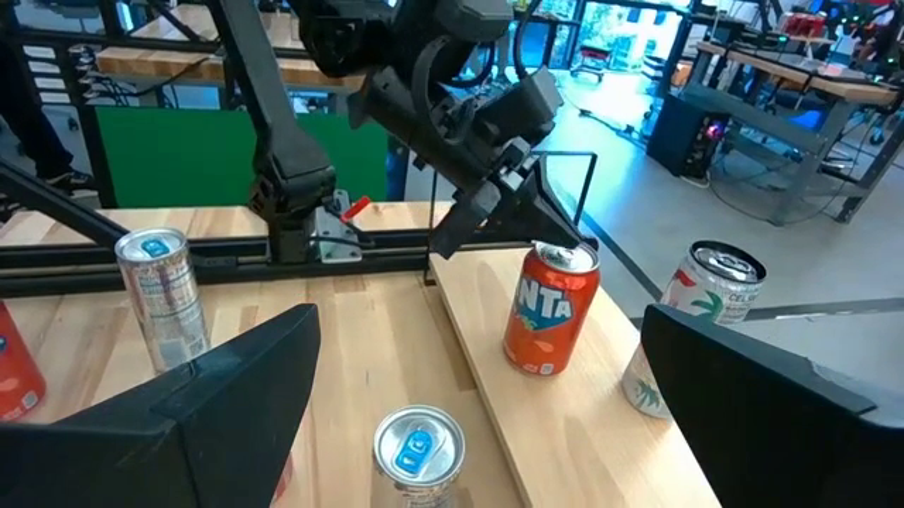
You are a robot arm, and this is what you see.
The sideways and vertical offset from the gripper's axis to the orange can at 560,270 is 0.079 m right and 0.090 m down.
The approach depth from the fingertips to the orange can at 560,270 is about 0.247 m.
